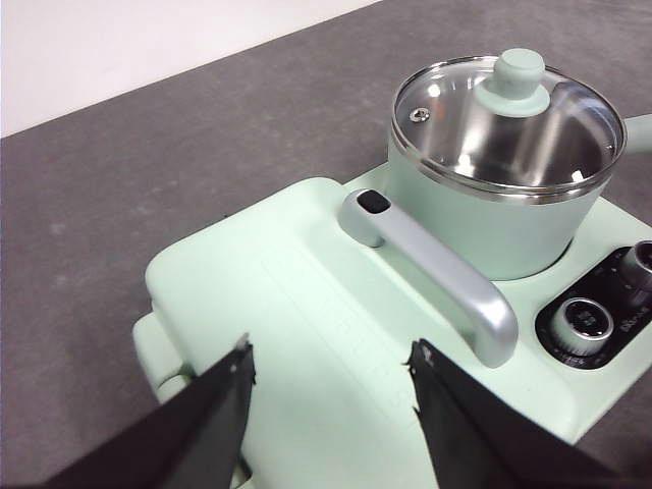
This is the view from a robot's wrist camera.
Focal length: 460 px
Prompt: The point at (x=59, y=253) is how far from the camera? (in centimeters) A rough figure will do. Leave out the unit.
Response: 44

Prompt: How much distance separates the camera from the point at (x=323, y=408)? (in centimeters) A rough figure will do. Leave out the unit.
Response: 25

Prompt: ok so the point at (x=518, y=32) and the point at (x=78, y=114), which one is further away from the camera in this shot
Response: point at (x=518, y=32)

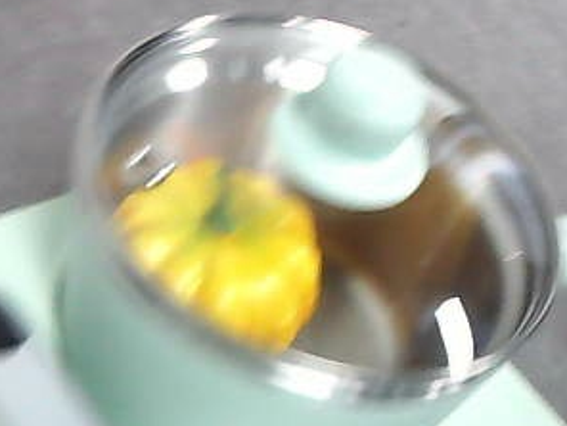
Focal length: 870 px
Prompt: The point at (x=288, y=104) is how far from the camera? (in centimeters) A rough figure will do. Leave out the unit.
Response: 27

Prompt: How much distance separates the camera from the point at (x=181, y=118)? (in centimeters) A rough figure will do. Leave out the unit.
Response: 32

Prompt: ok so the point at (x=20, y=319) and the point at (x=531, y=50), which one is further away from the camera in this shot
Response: point at (x=531, y=50)

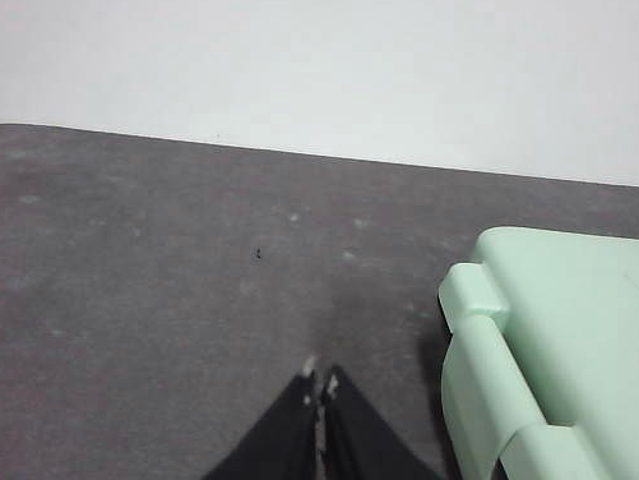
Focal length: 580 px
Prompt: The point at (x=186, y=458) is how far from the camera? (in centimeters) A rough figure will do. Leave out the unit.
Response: 28

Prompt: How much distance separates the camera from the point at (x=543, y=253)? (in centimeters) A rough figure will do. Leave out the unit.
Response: 33

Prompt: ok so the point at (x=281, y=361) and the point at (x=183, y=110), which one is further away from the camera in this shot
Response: point at (x=183, y=110)

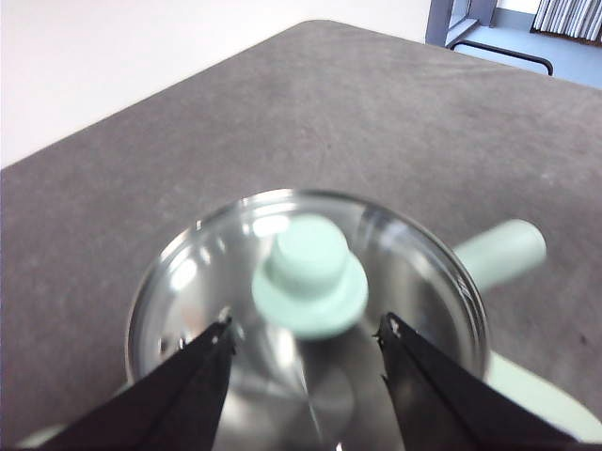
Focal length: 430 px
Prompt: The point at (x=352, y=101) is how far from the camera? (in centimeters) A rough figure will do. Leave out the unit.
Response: 63

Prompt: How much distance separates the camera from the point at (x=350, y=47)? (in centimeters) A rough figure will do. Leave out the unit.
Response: 76

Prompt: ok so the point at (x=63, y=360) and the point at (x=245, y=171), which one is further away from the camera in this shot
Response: point at (x=245, y=171)

